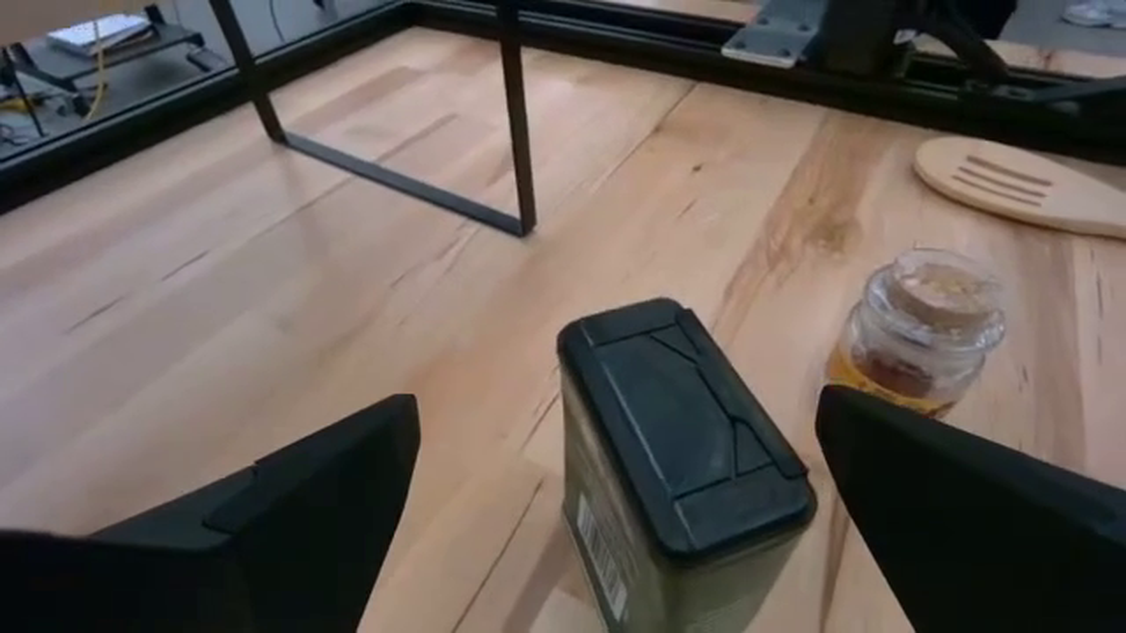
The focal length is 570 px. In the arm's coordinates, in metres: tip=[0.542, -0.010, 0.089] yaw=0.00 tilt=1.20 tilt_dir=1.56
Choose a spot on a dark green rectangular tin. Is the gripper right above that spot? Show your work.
Dark green rectangular tin: at (683, 461)
Going straight down, the gripper lands at: (620, 421)
Gap right in the picture ≈ 0.010 m
Gap up in the picture ≈ -0.010 m
Picture right, in the arm's axes = (cos(yaw), sin(yaw)) = (cos(0.00), sin(0.00)) = (1.000, 0.000)
Picture up, in the arm's axes = (-sin(yaw), cos(yaw)) = (0.000, 1.000)
Move = gap right × picture right + gap up × picture up = 0.010 × (1.000, 0.000) + (-0.010) × (0.000, 1.000) = (0.010, -0.010) m
Goal = tip + move = (0.542, -0.010) + (0.010, -0.010) = (0.552, -0.020) m
Distance to move = √(0.010² + (-0.010)²) = 0.014 m
Lined up (within 0.02 m)? 0.014 < 0.02, so yes
